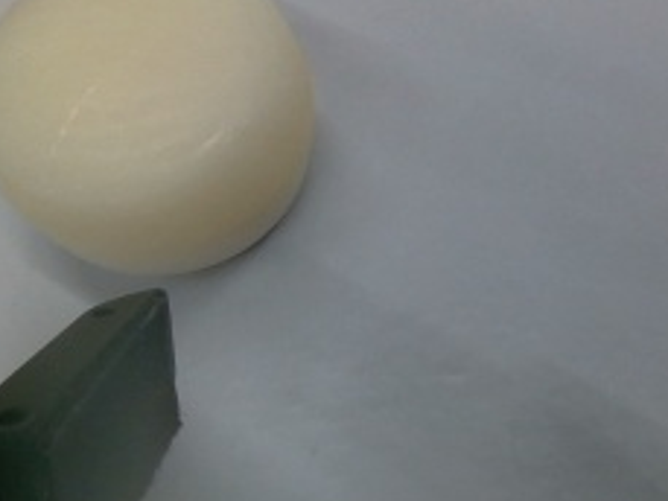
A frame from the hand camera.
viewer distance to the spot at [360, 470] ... 12.8 cm
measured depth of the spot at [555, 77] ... 15.9 cm
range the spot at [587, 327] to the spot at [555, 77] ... 6.6 cm
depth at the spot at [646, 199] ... 14.4 cm
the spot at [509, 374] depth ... 13.2 cm
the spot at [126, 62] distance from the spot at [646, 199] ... 11.6 cm
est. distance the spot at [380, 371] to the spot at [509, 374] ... 2.7 cm
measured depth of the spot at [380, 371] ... 13.5 cm
